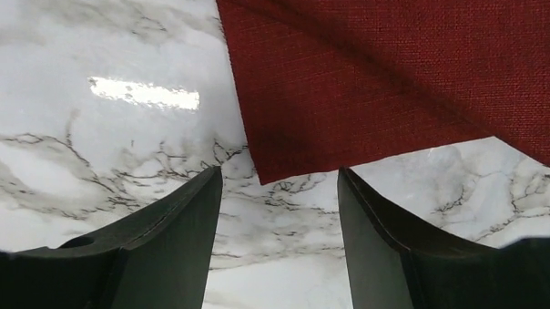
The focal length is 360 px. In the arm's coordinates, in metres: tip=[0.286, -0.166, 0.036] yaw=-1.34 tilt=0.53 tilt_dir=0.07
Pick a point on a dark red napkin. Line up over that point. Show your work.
Dark red napkin: pixel (389, 33)
Spot straight below the gripper: (276, 156)
Error right in the picture ≈ 0.040 m
Error up in the picture ≈ 0.058 m
Picture right, in the arm's axes = (cos(yaw), sin(yaw)) = (cos(-1.34), sin(-1.34)) = (0.229, -0.973)
Picture up, in the arm's axes = (-sin(yaw), cos(yaw)) = (0.973, 0.229)
Move = error right × picture right + error up × picture up = 0.040 × (0.229, -0.973) + 0.058 × (0.973, 0.229) = (0.066, -0.026) m
New position = tip + move = (0.286, -0.166) + (0.066, -0.026) = (0.352, -0.192) m
Length of the move = √(0.066² + (-0.026)²) = 0.071 m
Lined up before the move (within 0.02 m)? 0.071 ≥ 0.02, so no
